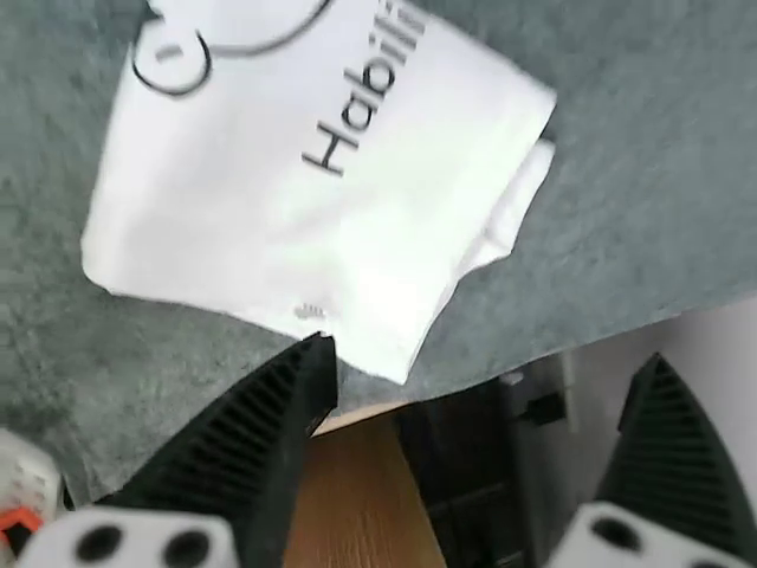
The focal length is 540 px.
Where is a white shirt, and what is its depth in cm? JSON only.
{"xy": [297, 178], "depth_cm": 22.1}
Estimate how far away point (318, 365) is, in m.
0.121
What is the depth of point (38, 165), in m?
0.221
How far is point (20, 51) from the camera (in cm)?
20.6
